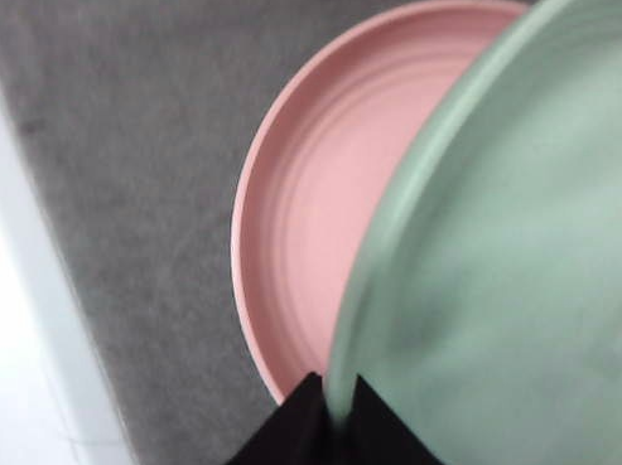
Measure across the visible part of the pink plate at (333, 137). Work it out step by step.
Physical size ≈ 15.5 cm
Edge pixels: (244, 334), (429, 0)
Size in pixels = √((429 - 244)² + (334 - 0)²) = 382 px
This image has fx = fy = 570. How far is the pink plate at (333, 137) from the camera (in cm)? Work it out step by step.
Depth = focal length × physical size / size in pixels = 570 × 15.5 / 382 = 23.1 cm
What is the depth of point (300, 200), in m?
0.248
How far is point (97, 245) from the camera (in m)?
0.239
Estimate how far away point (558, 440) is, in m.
0.179
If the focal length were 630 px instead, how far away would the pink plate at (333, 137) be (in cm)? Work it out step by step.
Depth = focal length × physical size / size in pixels = 630 × 15.5 / 382 = 25.6 cm
